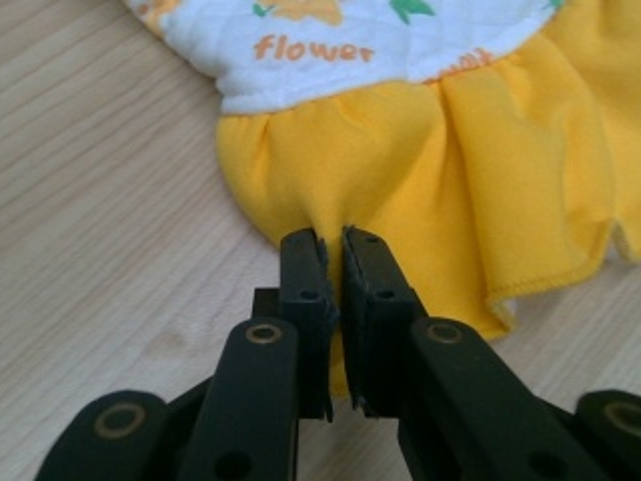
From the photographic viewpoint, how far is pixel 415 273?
0.323ft

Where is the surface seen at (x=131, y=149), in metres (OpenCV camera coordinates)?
(-0.056, -0.027, 0.123)

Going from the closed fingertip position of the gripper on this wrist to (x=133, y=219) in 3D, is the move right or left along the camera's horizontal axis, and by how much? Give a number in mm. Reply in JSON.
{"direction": "left", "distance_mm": 52}

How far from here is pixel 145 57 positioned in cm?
13.5

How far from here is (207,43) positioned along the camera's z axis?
0.11m

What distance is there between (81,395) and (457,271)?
0.306 ft

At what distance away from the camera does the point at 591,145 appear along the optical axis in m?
0.11

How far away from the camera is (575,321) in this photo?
0.396 feet

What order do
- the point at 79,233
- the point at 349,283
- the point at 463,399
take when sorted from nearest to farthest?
the point at 463,399 < the point at 349,283 < the point at 79,233

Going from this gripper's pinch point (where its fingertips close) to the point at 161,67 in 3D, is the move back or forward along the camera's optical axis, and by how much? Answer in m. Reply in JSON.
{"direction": "forward", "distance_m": 0.020}

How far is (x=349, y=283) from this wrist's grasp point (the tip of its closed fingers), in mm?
28

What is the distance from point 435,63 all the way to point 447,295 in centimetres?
6.0

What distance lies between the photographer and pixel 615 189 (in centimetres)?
11.0

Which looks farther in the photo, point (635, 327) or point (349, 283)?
point (635, 327)

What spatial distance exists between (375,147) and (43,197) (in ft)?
0.30

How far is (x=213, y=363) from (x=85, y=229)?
0.05 meters

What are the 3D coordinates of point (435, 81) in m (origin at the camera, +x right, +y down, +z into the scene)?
(0.029, -0.040, 0.112)

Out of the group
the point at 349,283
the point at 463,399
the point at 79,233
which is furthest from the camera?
the point at 79,233

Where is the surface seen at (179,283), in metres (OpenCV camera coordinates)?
(-0.037, 0.011, 0.112)

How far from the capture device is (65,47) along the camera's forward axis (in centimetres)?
13.3

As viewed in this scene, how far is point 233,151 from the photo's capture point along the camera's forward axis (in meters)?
0.10

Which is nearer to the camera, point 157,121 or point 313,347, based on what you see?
point 313,347

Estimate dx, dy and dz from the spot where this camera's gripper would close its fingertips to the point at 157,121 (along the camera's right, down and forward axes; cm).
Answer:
(-4.9, -4.3, 1.3)

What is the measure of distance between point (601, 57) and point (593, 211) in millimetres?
49

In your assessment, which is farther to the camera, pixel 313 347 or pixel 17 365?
pixel 17 365

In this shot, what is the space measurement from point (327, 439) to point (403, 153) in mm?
70

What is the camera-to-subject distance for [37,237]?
11.2 cm
